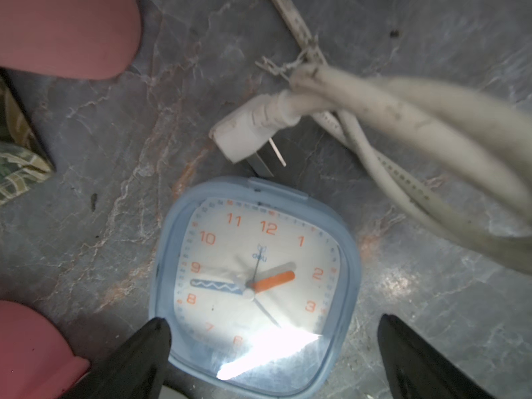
Q: Would the fingertips stop short of being level with the light blue square alarm clock if the gripper moved 3 cm the way it points? Return JSON.
A: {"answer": false}
Q: To get to the light blue square alarm clock, does the white plug need to travel up or down in the frame? Return JSON.
A: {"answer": "down"}
Q: Quick check: if the gripper pushes 6 cm straight ahead, do the fingertips stop short of the white plug? Return JSON.
A: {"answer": false}
Q: Should the gripper move right or left so that it ends up farther from the white plug? Return JSON.
A: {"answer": "right"}
